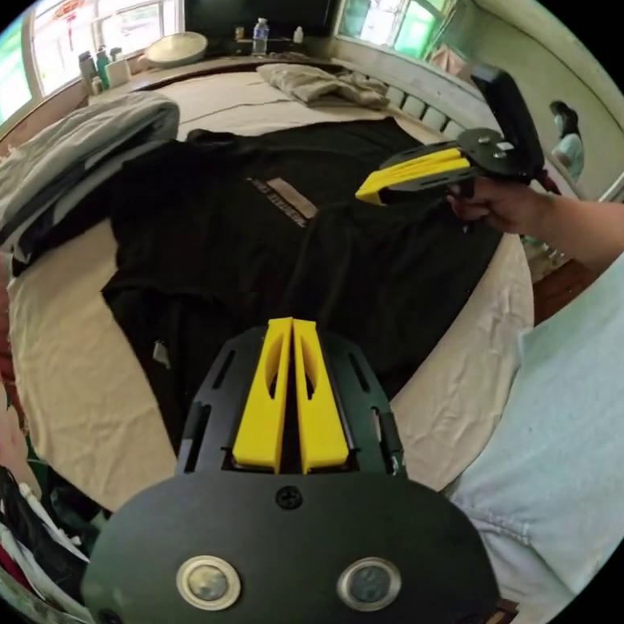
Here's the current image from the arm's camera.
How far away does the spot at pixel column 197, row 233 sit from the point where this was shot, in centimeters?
I'd estimate 20 cm.
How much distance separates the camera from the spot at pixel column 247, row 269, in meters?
The camera is 0.20 m from the spot at pixel column 247, row 269.
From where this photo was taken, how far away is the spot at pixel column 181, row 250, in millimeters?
Its depth is about 191 mm.
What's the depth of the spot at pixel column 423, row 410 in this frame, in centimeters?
Roughly 19 cm from the viewpoint.
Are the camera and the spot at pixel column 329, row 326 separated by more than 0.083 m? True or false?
true
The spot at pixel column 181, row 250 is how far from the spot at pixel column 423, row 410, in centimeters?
Somewhere around 28 cm.
